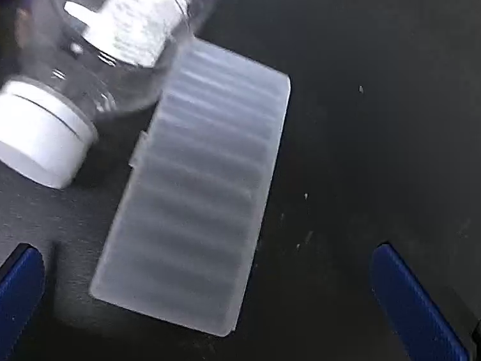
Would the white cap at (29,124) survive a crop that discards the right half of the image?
yes

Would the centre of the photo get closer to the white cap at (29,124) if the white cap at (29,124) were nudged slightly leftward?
no

